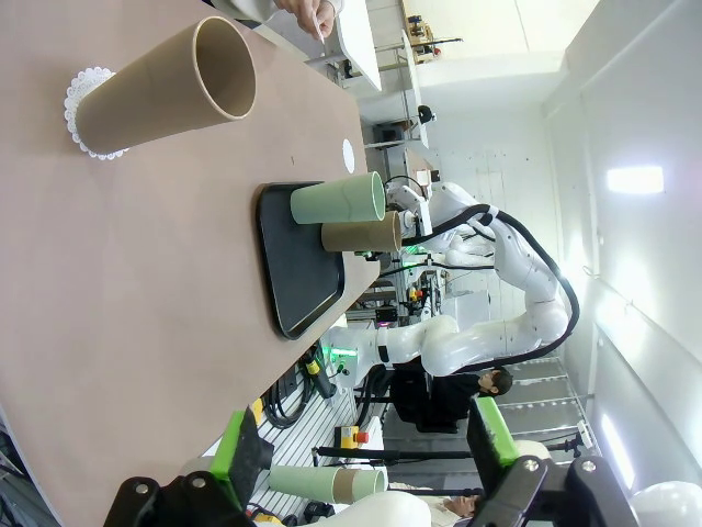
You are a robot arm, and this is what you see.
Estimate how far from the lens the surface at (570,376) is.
around 4.84 m
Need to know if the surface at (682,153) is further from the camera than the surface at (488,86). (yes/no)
no
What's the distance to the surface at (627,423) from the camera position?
around 2.87 m
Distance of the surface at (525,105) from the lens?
around 4.84 m
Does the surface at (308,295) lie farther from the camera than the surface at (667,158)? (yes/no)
no
